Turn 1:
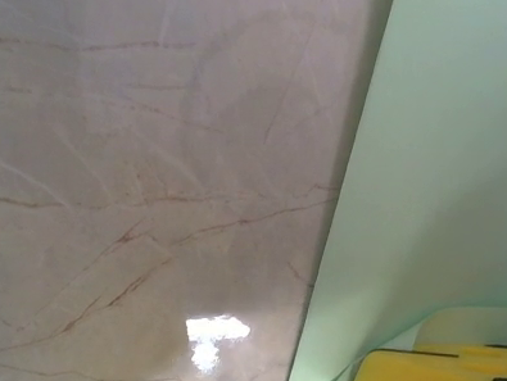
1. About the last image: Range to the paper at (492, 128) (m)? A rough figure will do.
Somewhere near 0.12 meters.
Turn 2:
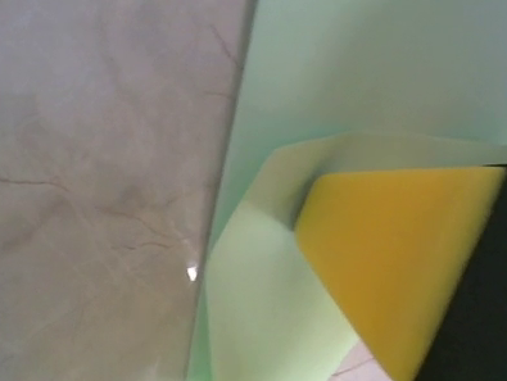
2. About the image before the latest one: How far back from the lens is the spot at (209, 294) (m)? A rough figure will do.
About 0.10 meters from the camera.
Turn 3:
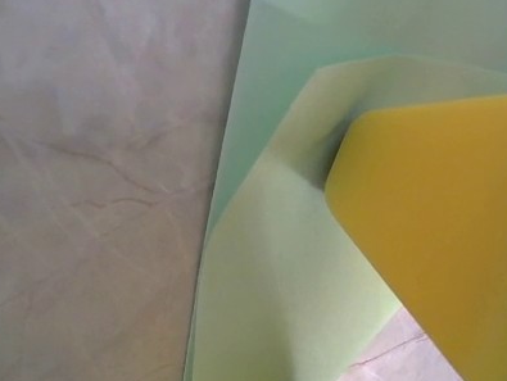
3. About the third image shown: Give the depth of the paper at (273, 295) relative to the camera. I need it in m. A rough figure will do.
Looks like 0.08 meters.
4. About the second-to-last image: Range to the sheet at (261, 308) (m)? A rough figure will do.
Looks like 0.11 meters.
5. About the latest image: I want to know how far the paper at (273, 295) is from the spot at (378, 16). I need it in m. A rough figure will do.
Around 0.05 meters, point to point.
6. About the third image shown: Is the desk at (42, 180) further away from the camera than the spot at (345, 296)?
no
